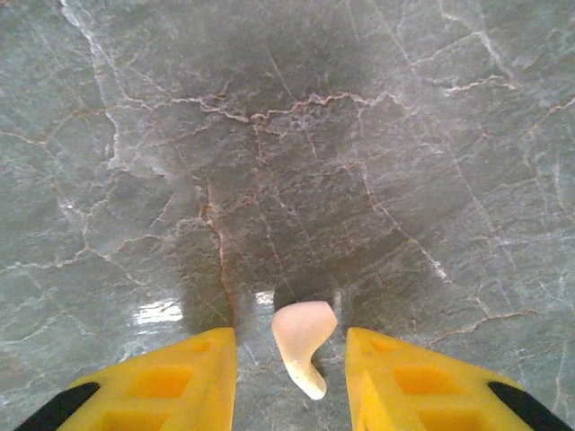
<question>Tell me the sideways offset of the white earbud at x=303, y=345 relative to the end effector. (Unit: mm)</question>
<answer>3 millimetres to the right</answer>
